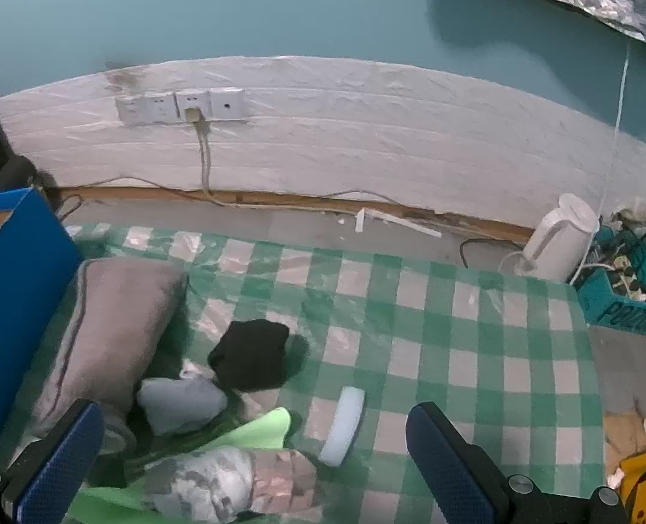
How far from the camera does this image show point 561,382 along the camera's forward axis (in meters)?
0.301

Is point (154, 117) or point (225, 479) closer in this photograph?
point (225, 479)

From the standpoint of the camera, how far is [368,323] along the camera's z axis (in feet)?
1.112

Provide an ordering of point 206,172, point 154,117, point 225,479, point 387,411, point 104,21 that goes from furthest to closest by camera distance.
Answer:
point 206,172 > point 154,117 > point 104,21 > point 387,411 > point 225,479

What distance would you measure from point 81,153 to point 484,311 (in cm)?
108.5

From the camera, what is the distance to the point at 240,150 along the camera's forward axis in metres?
0.874

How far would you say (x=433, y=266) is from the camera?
0.364m

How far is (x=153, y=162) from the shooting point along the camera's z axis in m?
0.912

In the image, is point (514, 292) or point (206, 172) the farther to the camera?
point (206, 172)

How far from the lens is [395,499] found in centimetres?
24.2

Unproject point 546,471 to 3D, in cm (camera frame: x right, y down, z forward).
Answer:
(21.5, 17.6, 24.9)

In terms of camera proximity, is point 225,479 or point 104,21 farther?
point 104,21

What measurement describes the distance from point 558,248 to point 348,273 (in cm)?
62.3

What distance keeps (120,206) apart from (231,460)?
3.254ft

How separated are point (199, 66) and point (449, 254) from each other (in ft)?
2.438

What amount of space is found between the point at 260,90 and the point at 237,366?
0.669 metres

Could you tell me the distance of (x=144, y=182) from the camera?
0.968m

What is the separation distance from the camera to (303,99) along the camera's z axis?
0.759 metres

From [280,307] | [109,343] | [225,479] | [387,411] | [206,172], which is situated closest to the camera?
[225,479]

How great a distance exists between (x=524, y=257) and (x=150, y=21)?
38.91 inches

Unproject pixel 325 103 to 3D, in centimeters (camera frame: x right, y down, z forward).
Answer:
(1.7, -35.0, 76.1)

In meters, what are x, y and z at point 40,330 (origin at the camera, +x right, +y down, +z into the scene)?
(-0.272, 0.062, 0.276)

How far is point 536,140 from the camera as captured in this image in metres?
0.735
